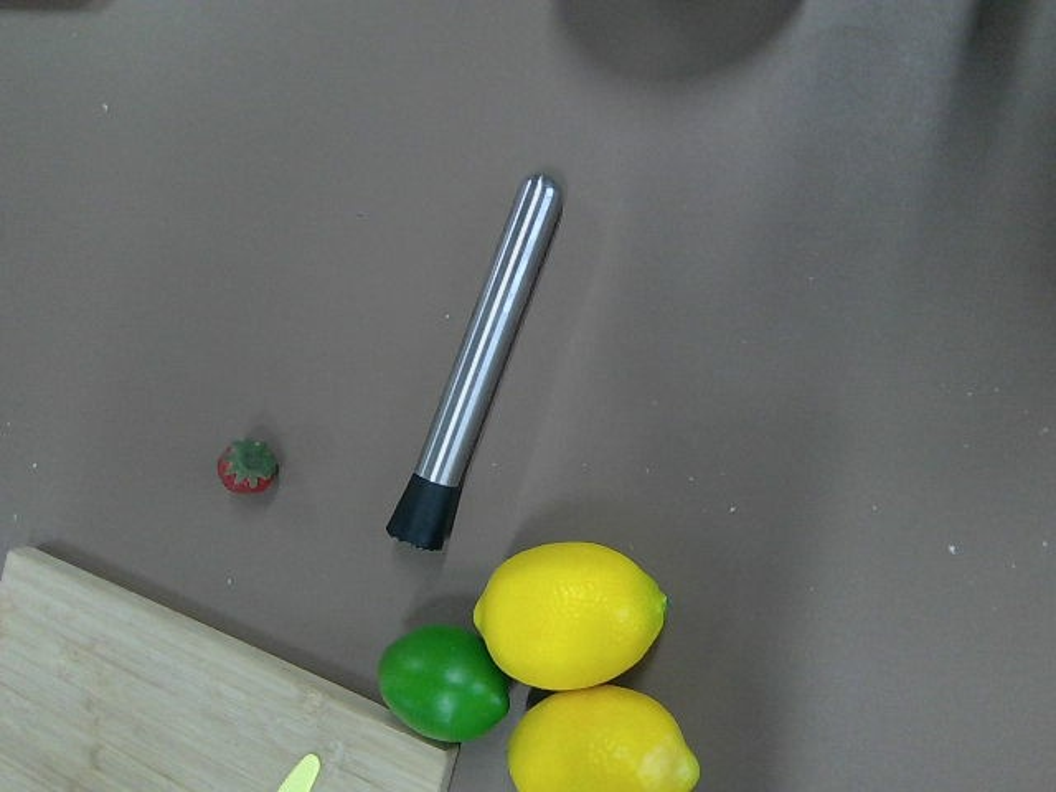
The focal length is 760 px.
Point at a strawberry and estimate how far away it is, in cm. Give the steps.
Location: (246, 467)
Opposite edges: (248, 439), (248, 494)
Size in the image = 494 - 439 = 55 px
Actual size ≈ 3.1 cm
Depth = focal length · actual size / size in the image = 760 · 3.1 / 55 = 42.8 cm
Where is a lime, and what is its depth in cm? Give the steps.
Location: (443, 682)
Opposite edges: (406, 635), (479, 735)
Size in the image = √((479 - 406)² + (735 - 635)²) = 124 px
Actual size ≈ 6.0 cm
Depth = focal length · actual size / size in the image = 760 · 6.0 / 124 = 36.8 cm
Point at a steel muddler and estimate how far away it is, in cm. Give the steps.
Location: (479, 363)
Opposite edges: (412, 545), (554, 182)
Size in the image = √((554 - 412)² + (545 - 182)²) = 390 px
Actual size ≈ 20.4 cm
Depth = focal length · actual size / size in the image = 760 · 20.4 / 390 = 39.8 cm
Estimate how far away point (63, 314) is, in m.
0.519
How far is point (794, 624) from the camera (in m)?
0.363
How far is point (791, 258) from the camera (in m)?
0.376
